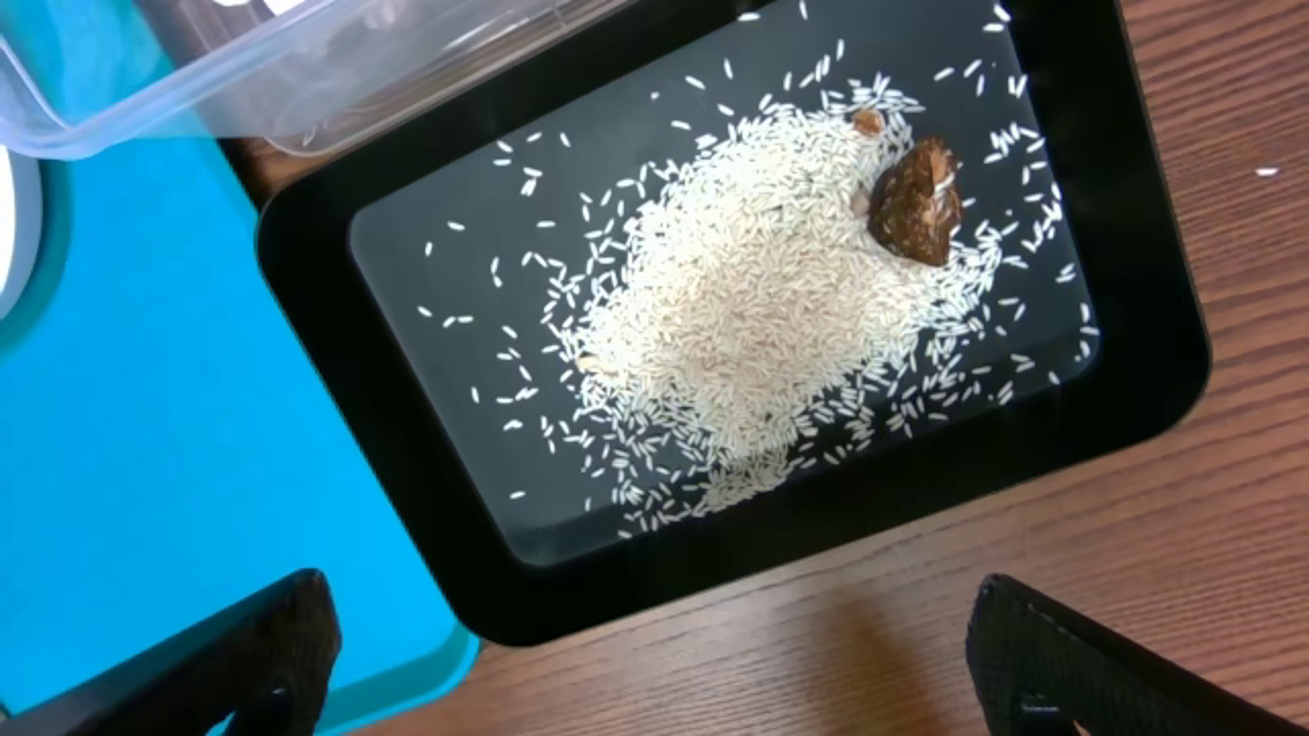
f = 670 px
Ignore everything else; how wide is the small brown food scrap located at (915, 205)?
[A] 0.5in [B] 1.7in [C] 0.7in [D] 1.1in
D
Which has the larger depth value, the small brown food scrap located at (915, 205) or the black tray located at (538, 579)?
[A] the small brown food scrap [B] the black tray
B
